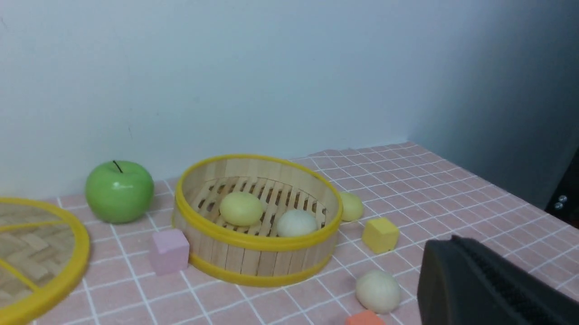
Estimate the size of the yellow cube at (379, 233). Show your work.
Actual size ≈ 5.3 cm
Opposite edges: (367, 221), (393, 248)
Size in the image = √((393 - 367)² + (248 - 221)²) = 37 px
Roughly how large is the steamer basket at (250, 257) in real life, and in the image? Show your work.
Actual size ≈ 19.5 cm
Opposite edges: (173, 209), (337, 231)
Size in the image = √((337 - 173)² + (231 - 209)²) = 165 px
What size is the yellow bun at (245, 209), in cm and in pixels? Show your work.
Actual size ≈ 5.5 cm
Opposite edges: (219, 209), (262, 209)
Size in the image = 262 - 219 = 43 px
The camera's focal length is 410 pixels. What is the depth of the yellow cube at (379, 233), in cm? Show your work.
Distance = focal length × actual size / size in the image = 410 × 5.3 / 37 = 58.7 cm
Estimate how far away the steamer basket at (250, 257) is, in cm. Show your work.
Distance = focal length × actual size / size in the image = 410 × 19.5 / 165 = 48.5 cm
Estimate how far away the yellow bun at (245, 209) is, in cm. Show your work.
Distance = focal length × actual size / size in the image = 410 × 5.5 / 43 = 52.4 cm
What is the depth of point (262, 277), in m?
0.46
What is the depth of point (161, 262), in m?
0.43
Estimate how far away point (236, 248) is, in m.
0.44
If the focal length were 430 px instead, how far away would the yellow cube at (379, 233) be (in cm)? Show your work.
Distance = focal length × actual size / size in the image = 430 × 5.3 / 37 = 61.6 cm
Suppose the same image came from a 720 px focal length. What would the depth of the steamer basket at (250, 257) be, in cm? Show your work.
Distance = focal length × actual size / size in the image = 720 × 19.5 / 165 = 85.1 cm
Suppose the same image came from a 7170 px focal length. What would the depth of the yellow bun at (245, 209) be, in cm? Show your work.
Distance = focal length × actual size / size in the image = 7170 × 5.5 / 43 = 917.1 cm
